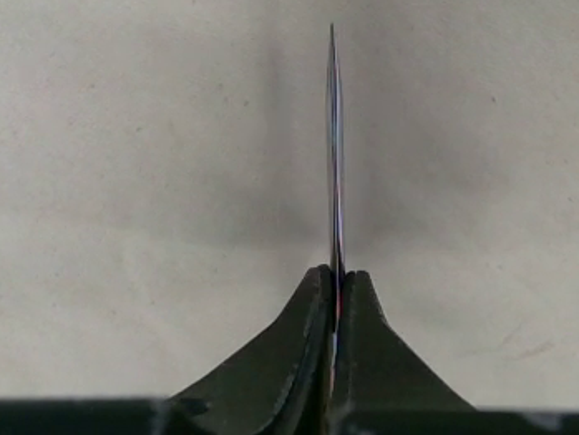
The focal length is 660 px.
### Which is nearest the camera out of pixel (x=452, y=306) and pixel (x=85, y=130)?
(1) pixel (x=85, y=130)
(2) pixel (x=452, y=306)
1

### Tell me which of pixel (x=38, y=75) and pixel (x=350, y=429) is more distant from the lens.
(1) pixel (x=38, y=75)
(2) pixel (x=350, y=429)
1

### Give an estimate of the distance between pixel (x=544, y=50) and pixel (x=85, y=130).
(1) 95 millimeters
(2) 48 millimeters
1

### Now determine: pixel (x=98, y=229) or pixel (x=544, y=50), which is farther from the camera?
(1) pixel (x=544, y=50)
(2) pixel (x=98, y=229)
2

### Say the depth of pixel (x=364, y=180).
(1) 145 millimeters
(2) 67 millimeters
1

